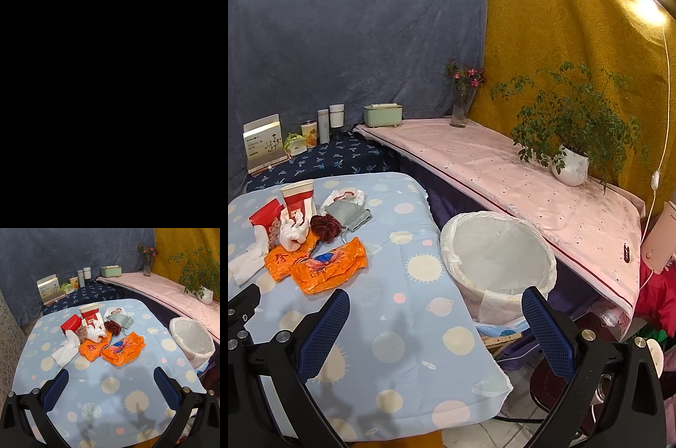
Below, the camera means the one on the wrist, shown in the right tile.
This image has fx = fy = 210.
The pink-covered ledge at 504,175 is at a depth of 70 cm.
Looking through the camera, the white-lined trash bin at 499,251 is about 57 cm away.
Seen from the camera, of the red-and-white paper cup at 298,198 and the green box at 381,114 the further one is the green box.
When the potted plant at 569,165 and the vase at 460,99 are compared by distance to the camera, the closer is the potted plant.
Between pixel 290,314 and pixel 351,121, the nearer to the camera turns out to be pixel 290,314.
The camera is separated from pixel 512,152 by 94 cm.
